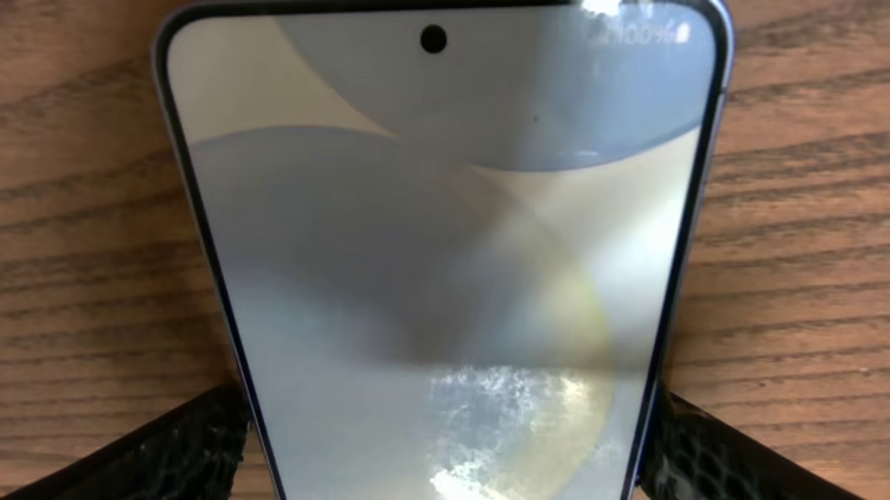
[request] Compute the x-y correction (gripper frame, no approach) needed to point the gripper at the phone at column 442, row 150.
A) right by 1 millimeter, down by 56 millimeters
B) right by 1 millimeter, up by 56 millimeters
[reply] B)
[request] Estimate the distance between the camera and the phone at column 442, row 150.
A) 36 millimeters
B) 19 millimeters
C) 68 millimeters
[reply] C)
